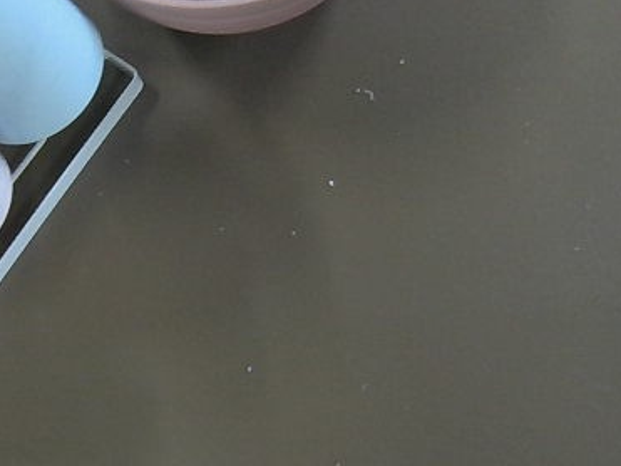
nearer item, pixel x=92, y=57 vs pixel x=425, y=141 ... pixel x=92, y=57
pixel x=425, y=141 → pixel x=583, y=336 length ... 12.9 cm
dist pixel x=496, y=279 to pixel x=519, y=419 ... 7.2 cm
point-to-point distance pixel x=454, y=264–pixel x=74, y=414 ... 21.7 cm
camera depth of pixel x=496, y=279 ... 41.6 cm
